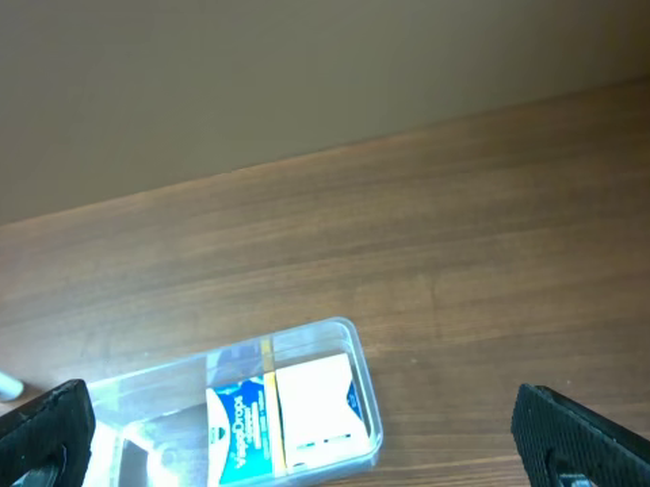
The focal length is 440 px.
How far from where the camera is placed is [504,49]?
2.109 feet

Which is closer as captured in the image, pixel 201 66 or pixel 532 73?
pixel 201 66

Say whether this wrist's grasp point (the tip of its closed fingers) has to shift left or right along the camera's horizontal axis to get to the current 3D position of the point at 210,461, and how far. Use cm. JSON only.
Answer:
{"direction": "left", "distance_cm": 11.2}

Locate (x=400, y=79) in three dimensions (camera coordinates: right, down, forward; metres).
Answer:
(0.113, -0.249, 0.666)

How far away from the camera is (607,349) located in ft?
1.512

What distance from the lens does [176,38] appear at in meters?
0.584

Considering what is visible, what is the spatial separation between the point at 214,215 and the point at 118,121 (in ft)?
0.682

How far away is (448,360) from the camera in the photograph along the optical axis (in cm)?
48.9

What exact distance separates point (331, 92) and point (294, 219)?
20.3cm

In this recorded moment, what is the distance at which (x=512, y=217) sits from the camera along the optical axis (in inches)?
23.22

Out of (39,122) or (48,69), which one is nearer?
(48,69)

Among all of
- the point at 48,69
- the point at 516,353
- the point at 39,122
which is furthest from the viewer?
the point at 39,122

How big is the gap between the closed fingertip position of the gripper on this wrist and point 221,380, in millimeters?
428

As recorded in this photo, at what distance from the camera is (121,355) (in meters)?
0.583

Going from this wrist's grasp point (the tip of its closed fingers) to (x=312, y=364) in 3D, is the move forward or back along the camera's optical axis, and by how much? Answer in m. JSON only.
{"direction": "forward", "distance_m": 0.377}

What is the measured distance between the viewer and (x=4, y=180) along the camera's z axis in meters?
0.744

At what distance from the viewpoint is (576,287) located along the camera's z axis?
510mm

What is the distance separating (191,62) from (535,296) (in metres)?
0.546

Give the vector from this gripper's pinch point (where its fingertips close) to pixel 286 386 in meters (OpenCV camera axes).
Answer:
(-0.038, 0.116, 0.367)

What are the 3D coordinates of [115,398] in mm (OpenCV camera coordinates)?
(-245, 181, 506)

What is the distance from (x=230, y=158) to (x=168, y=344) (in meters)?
0.335

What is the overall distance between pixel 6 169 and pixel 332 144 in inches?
21.93

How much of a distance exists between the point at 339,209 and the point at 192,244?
235 mm

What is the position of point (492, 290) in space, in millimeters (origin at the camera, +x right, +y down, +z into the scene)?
(200, 56, 531)

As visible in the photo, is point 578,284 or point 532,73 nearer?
point 578,284

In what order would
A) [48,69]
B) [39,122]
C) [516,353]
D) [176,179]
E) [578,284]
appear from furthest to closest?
[176,179] → [39,122] → [48,69] → [578,284] → [516,353]

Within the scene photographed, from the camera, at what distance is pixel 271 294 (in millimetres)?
594
